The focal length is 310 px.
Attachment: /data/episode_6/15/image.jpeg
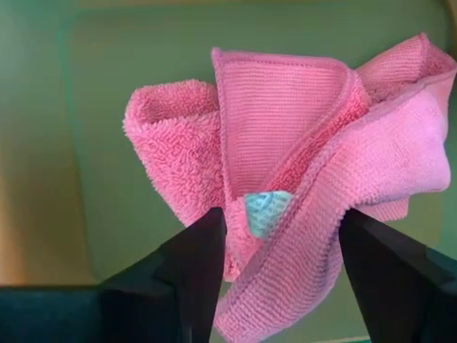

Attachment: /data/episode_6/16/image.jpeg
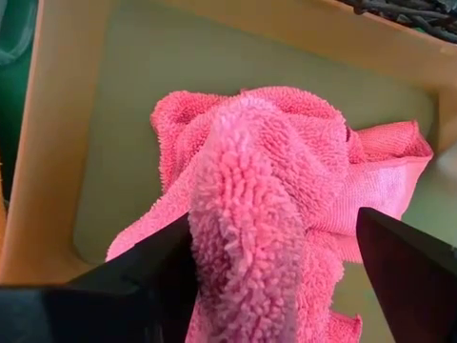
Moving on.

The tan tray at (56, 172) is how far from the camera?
0.164 m

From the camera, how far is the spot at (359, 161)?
0.193 m

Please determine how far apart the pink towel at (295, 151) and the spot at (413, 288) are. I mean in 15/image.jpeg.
0.104 m

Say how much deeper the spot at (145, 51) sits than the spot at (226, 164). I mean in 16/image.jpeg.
0.112 m

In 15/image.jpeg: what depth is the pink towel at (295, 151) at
0.160 m

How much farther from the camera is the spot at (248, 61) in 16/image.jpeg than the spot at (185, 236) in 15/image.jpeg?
0.119 m

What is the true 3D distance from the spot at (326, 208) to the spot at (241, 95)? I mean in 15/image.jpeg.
0.083 m

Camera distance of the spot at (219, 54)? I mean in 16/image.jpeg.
0.197 m

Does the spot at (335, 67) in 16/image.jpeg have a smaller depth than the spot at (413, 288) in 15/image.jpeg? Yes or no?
No

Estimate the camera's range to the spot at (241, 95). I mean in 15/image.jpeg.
0.163 m

